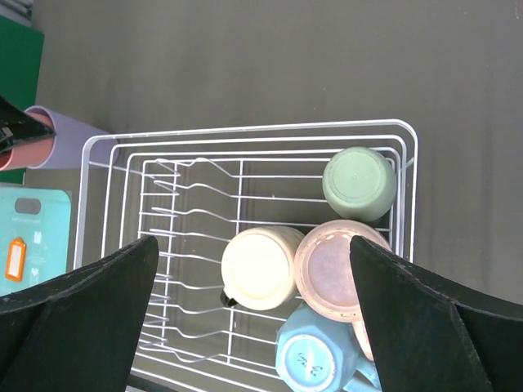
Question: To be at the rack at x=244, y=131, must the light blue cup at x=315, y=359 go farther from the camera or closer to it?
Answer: Farther

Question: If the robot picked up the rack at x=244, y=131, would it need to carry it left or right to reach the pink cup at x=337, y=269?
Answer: Right

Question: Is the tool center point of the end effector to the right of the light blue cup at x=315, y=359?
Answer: No

